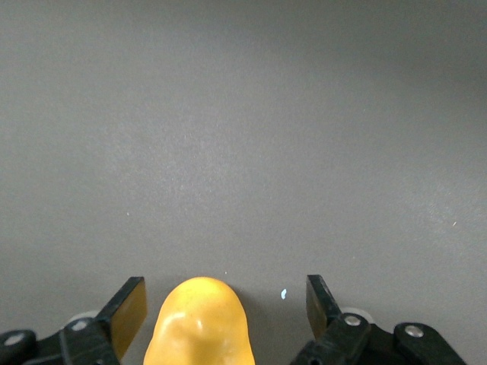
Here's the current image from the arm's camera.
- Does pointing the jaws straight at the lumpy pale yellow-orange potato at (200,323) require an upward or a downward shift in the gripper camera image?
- down
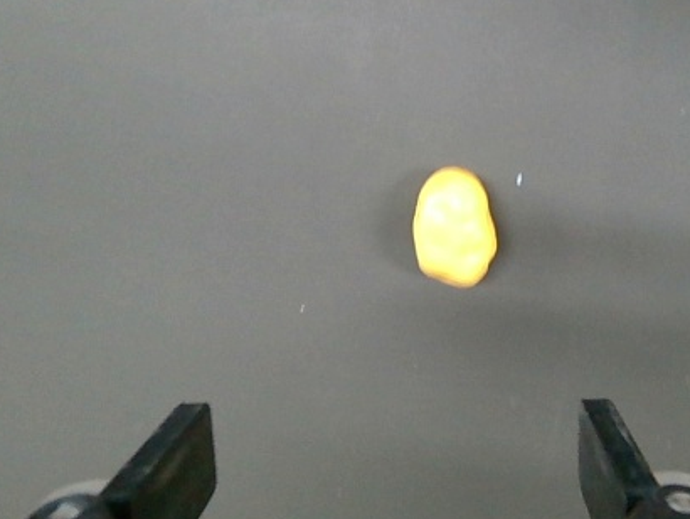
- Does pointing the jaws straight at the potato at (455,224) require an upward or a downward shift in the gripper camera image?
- up
